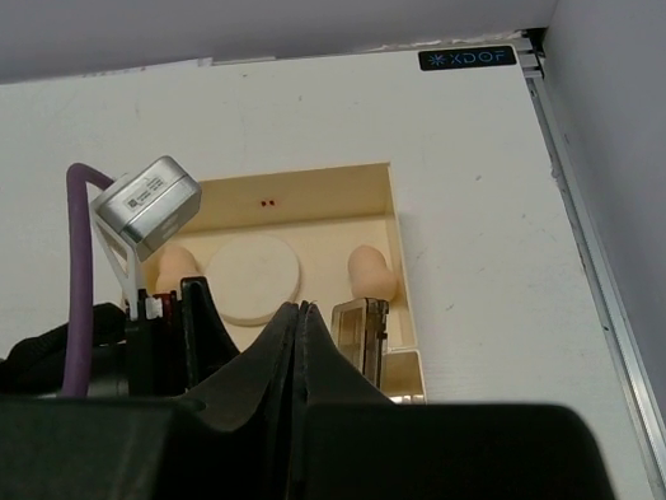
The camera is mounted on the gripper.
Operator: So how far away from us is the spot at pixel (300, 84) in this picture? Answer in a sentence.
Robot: The picture puts the spot at pixel (300, 84) at a depth of 58.5cm.
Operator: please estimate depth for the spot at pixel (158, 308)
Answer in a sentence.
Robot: From where the picture was taken, the spot at pixel (158, 308) is about 20.9cm away.
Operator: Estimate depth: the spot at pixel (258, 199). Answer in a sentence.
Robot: In this image, the depth of the spot at pixel (258, 199) is roughly 45.5cm.
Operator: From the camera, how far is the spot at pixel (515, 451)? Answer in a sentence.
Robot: The camera is separated from the spot at pixel (515, 451) by 3.2cm.
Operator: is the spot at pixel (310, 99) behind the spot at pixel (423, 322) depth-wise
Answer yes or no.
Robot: Yes
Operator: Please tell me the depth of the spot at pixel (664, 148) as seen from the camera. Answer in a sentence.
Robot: The spot at pixel (664, 148) sits 40.7cm from the camera.
